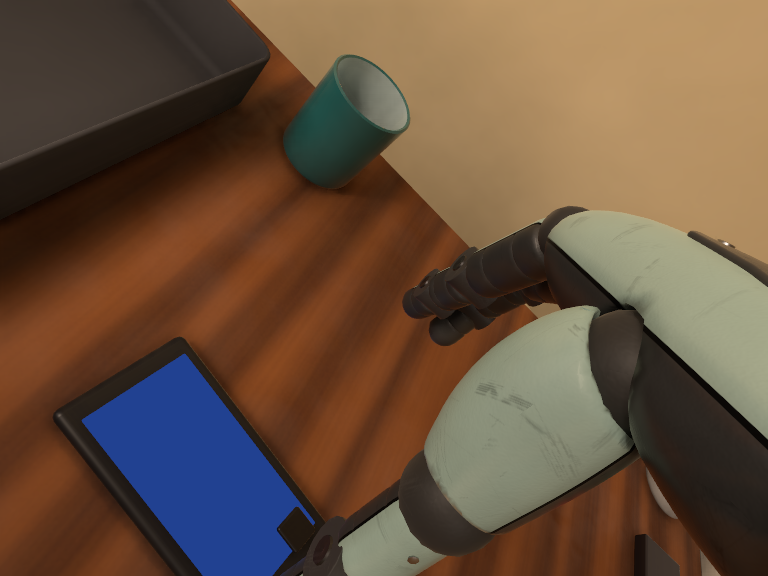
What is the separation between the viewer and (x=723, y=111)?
0.576m

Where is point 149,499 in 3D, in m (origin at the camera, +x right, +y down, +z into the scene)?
(-0.102, 0.092, 0.230)

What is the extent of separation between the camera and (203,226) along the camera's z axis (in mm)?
320

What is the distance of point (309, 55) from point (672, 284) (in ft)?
2.364

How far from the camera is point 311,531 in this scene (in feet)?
0.876

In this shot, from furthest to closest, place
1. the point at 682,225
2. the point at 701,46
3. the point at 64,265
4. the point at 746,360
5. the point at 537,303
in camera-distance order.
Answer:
the point at 682,225, the point at 701,46, the point at 64,265, the point at 537,303, the point at 746,360

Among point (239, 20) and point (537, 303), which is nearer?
point (537, 303)

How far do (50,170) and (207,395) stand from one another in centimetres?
12.8

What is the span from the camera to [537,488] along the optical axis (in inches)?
3.05

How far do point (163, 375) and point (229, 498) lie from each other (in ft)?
0.219

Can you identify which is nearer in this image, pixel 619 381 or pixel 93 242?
pixel 619 381

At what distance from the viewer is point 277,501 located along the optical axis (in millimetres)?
265

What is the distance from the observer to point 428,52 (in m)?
0.650

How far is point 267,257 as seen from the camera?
341 mm

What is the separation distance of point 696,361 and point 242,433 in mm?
243

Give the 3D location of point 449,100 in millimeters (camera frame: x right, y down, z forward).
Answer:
(84, -240, 677)

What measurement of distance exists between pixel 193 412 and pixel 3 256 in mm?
113

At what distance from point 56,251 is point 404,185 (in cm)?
28.8

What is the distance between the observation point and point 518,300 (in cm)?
16.7

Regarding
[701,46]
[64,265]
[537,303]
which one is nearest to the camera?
[537,303]

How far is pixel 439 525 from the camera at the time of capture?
0.086 m

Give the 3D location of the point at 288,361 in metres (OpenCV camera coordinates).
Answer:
(-0.057, 0.044, 0.317)

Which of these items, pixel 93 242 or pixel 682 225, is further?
pixel 682 225
